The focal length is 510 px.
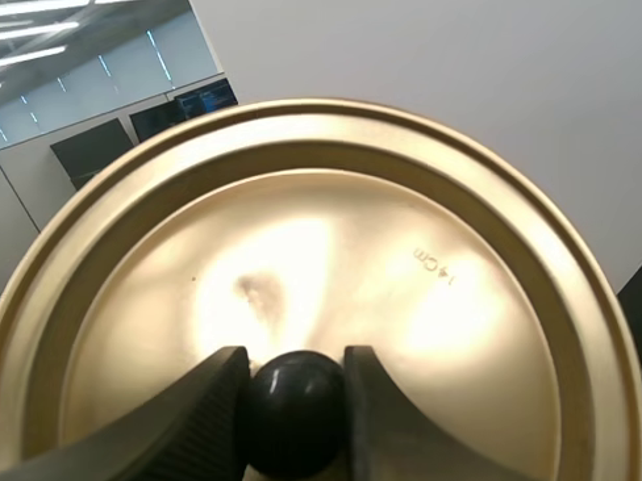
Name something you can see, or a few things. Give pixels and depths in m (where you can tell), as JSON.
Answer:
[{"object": "black knob", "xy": [297, 417], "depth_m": 0.112}, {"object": "gold lid", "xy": [319, 239]}, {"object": "small stamped marking", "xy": [432, 263]}]

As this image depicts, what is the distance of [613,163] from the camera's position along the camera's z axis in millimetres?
527

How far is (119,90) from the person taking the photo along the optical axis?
168.56 inches

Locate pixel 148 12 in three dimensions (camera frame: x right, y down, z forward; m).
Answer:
(-1.341, -1.776, 4.031)

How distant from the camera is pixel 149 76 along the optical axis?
425.7 centimetres

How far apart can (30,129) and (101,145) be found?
0.92 metres

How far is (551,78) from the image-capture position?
0.52 metres

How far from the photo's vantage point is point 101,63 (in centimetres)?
418.9

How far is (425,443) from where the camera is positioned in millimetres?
71

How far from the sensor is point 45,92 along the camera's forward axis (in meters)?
4.24

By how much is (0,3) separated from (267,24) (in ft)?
14.27

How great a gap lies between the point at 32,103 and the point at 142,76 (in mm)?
906

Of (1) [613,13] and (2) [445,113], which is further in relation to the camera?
(2) [445,113]

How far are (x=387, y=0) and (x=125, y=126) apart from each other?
3734 millimetres

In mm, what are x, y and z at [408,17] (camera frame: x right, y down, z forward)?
(97, -247, 558)

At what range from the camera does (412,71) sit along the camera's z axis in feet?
1.92

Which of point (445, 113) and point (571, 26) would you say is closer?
point (571, 26)

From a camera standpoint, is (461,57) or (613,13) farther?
(461,57)
